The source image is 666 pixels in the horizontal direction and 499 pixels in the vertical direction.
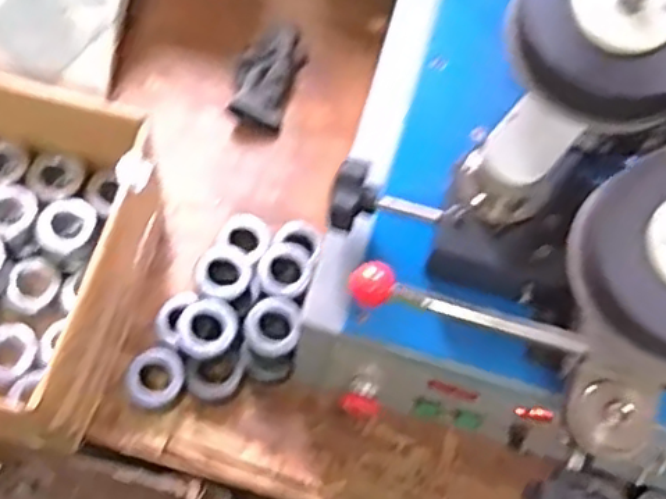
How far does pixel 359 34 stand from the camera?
1070mm

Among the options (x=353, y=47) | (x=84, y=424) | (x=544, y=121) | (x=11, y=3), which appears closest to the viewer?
(x=544, y=121)

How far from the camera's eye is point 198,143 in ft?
3.242

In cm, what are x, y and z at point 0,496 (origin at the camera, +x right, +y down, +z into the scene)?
(-41.7, 31.1, 97.3)

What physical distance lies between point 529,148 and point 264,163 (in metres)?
0.428

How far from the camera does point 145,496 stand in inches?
39.13

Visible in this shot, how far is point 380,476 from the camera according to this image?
824 mm

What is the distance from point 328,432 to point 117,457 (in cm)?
22.3

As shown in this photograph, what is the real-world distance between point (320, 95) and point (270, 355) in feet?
1.249

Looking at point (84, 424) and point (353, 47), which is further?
point (353, 47)

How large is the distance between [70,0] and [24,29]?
66mm

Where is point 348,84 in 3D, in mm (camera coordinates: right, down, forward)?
(19, -209, 1037)

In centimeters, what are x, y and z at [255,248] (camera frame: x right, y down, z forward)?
(-8.7, 0.0, 89.1)

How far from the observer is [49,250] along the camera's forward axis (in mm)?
847

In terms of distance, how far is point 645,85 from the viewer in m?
0.536

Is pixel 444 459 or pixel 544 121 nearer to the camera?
pixel 544 121

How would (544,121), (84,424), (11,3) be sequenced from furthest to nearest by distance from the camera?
(11,3) > (84,424) > (544,121)

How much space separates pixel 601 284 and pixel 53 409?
48.0 centimetres

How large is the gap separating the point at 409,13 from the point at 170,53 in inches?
14.72

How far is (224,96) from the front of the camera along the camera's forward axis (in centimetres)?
100.3

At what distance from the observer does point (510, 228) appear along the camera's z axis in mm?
662

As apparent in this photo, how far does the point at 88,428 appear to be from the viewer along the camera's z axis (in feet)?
2.643

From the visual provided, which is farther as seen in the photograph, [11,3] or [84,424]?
[11,3]
